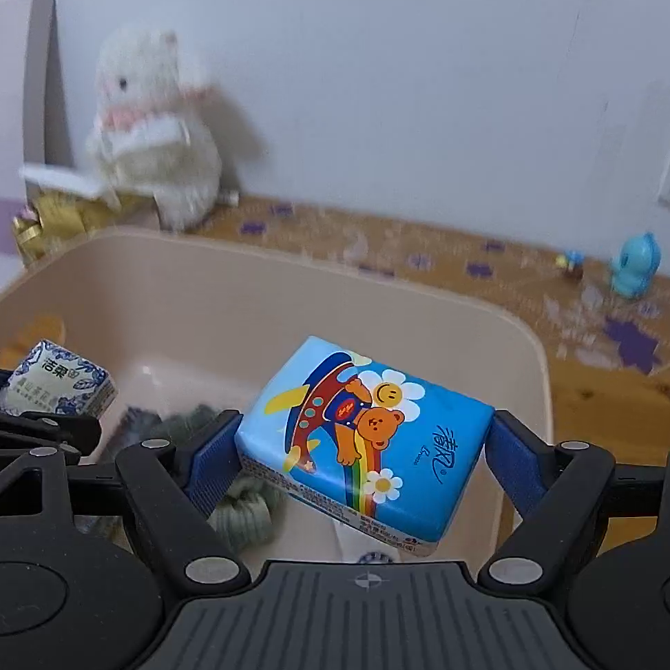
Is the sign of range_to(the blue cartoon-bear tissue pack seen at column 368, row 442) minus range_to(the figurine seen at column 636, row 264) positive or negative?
negative
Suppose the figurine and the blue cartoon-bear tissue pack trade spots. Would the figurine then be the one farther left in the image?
yes
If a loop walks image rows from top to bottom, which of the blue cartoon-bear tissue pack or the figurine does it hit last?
the blue cartoon-bear tissue pack
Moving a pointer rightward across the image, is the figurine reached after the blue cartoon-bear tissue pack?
yes
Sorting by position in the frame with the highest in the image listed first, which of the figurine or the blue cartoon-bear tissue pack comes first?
the figurine
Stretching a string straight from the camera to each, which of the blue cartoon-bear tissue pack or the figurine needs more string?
the figurine
